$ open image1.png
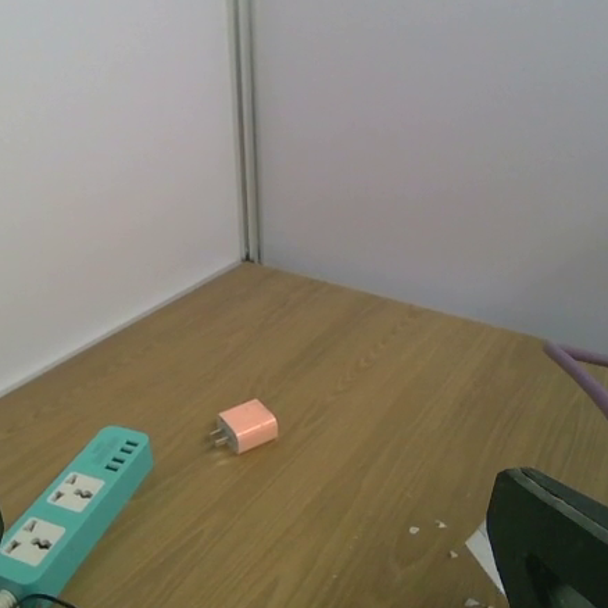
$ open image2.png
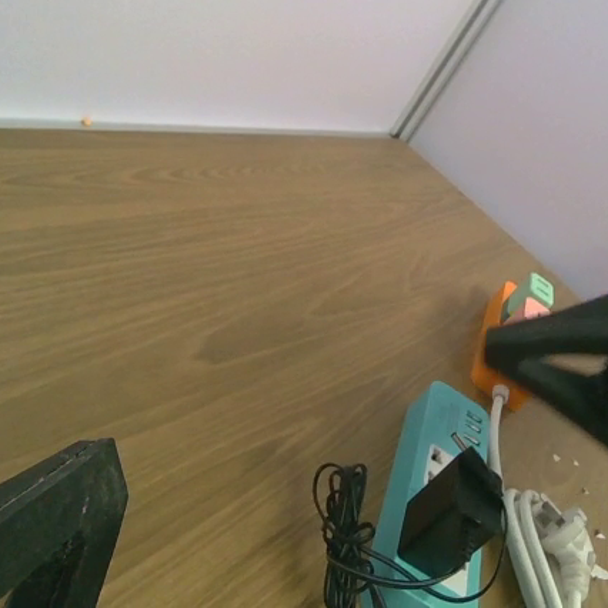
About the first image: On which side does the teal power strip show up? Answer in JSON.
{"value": "left"}
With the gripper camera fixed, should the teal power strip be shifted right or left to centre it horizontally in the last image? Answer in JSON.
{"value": "left"}
